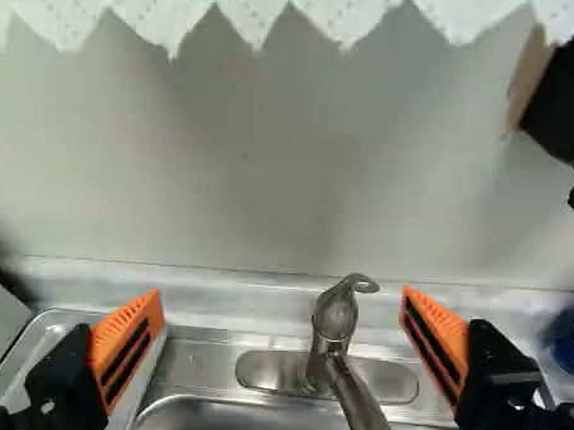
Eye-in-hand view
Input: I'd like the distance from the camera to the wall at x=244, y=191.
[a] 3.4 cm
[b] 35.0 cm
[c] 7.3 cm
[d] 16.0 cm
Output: b
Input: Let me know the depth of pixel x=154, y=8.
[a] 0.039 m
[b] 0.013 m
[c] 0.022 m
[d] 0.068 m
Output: d
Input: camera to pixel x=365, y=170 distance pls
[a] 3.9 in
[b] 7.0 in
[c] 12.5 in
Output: c
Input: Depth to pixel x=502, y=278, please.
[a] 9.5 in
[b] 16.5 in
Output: b
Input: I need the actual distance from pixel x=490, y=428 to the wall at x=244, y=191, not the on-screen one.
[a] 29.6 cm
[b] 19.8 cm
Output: a
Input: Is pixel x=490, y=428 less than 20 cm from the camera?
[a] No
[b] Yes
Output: b
